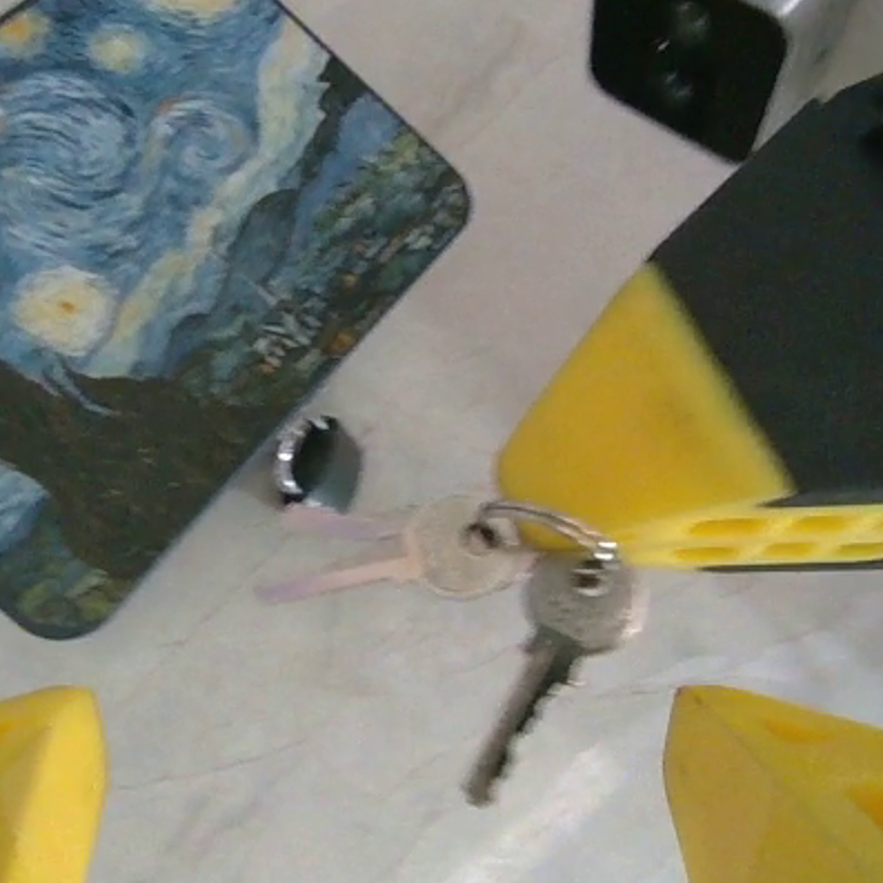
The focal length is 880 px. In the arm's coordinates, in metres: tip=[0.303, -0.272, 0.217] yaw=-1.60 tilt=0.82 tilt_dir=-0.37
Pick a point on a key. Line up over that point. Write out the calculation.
Key: at (581, 599)
Going straight down, the gripper lands at: (169, 702)
Error right in the picture ≈ 0.036 m
Error up in the picture ≈ 0.016 m
Picture right, in the arm's axes = (cos(yaw), sin(yaw)) = (cos(-1.60), sin(-1.60)) = (-0.029, -1.000)
Picture up, in the arm's axes = (-sin(yaw), cos(yaw)) = (1.000, -0.029)
Move = error right × picture right + error up × picture up = 0.036 × (-0.029, -1.000) + 0.016 × (1.000, -0.029) = (0.015, -0.036) m
New position = tip + move = (0.303, -0.272) + (0.015, -0.036) = (0.318, -0.308) m
Distance to move = √(0.015² + (-0.036)²) = 0.039 m
Lined up before the move (within 0.02 m)? 0.039 ≥ 0.02, so no
